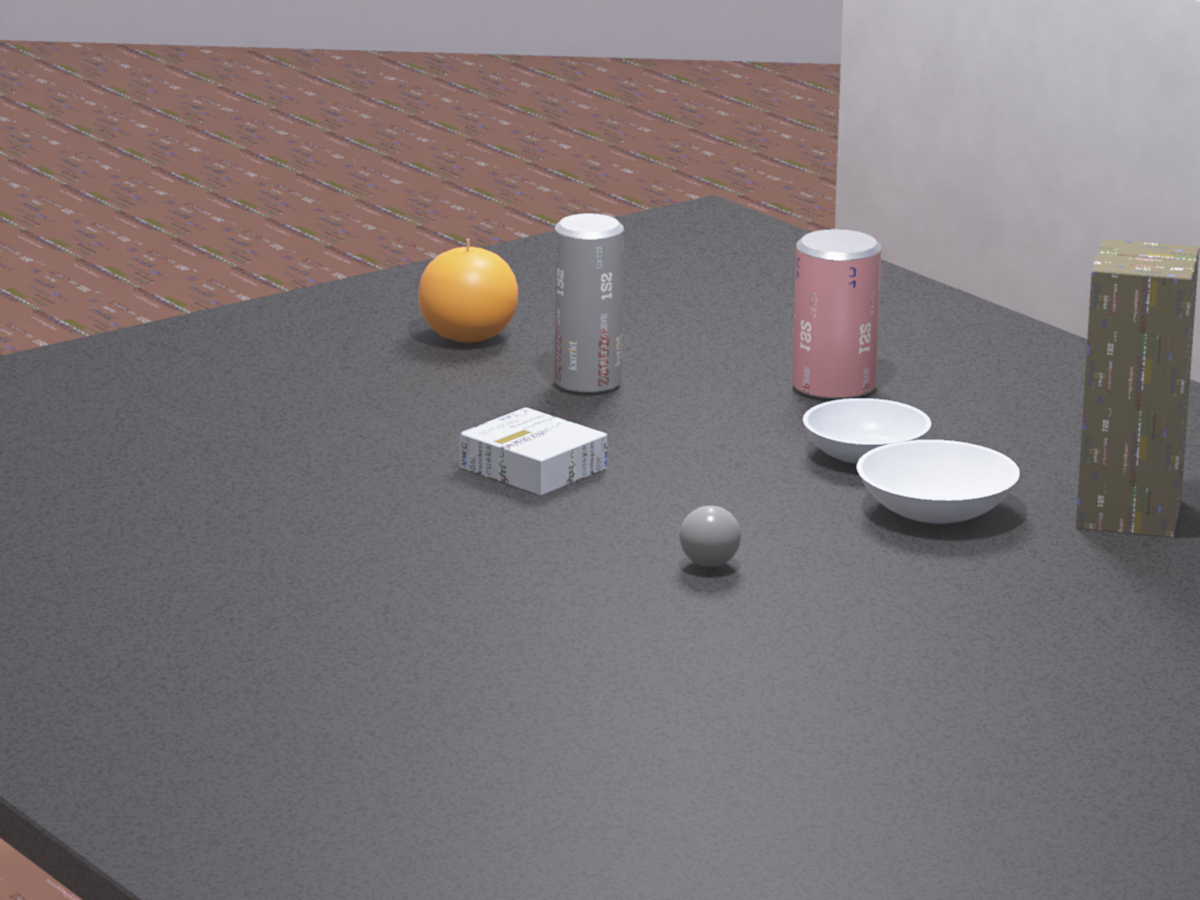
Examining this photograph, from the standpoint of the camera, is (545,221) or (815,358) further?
(545,221)

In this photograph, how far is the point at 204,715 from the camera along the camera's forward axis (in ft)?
7.89

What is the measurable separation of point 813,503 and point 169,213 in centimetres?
307.1

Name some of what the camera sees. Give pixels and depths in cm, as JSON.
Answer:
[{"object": "box", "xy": [1137, 387], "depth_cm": 266.4}, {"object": "ball", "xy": [710, 536], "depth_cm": 261.4}]

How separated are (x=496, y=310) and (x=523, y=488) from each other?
0.30 metres

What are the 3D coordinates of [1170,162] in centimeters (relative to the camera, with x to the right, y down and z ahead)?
(48.3, -24.3, 319.6)

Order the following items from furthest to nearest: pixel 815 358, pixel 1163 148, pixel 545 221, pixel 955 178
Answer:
pixel 545 221, pixel 955 178, pixel 1163 148, pixel 815 358

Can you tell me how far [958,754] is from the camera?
93.13 inches

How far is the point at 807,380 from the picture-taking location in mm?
2949

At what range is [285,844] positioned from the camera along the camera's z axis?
2.24 metres

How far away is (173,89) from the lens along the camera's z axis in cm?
632.0

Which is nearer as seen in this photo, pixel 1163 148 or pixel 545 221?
pixel 1163 148

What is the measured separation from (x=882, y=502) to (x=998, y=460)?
104mm

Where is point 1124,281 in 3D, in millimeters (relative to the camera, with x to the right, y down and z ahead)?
(367, -118, 2639)

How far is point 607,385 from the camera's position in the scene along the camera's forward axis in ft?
9.70

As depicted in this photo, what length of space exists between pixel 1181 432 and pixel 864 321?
1.098 feet

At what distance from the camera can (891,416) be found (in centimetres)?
287.1

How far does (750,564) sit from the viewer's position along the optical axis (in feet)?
8.68
